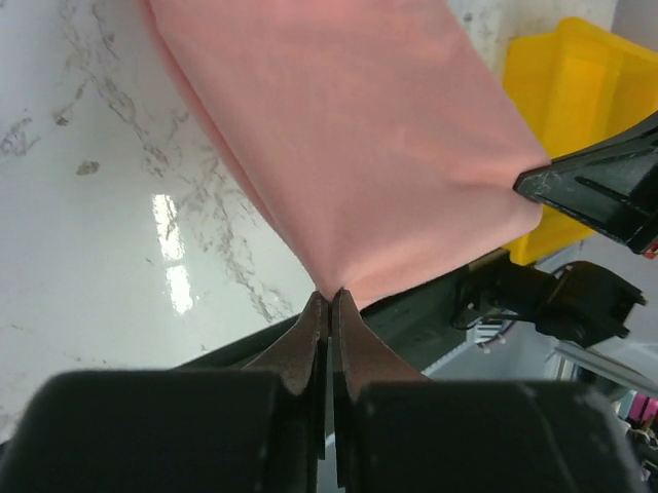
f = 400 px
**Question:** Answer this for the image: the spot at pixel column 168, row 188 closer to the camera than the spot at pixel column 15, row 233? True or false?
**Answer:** False.

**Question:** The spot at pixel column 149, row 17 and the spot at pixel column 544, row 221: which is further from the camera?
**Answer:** spot at pixel column 544, row 221

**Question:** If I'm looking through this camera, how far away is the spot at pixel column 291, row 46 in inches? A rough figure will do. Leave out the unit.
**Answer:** 9

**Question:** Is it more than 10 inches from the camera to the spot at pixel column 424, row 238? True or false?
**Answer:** False.

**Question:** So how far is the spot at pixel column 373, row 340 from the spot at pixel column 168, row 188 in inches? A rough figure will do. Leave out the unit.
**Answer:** 7

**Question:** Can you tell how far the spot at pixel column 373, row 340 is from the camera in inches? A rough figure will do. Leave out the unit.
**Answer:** 4

